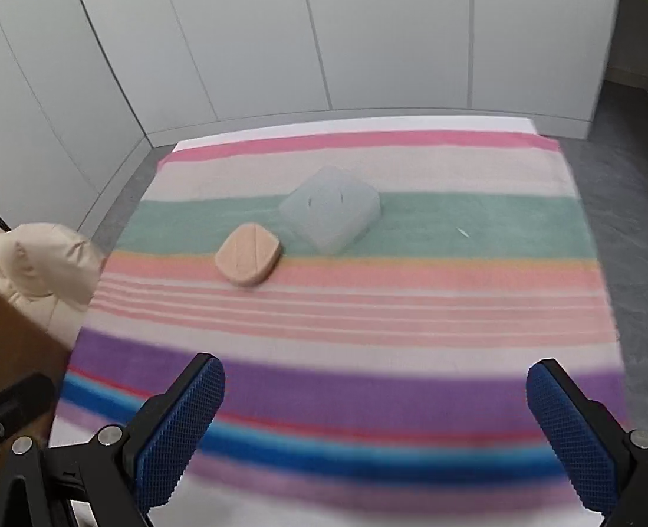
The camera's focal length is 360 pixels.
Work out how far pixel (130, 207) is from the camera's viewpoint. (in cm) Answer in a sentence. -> The distance between the lens and pixel (130, 207) is 128.5 centimeters.
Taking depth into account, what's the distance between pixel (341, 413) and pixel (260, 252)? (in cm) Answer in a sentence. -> Pixel (260, 252) lies at a distance from pixel (341, 413) of about 16.9 centimeters.
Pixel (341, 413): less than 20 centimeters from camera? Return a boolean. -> false
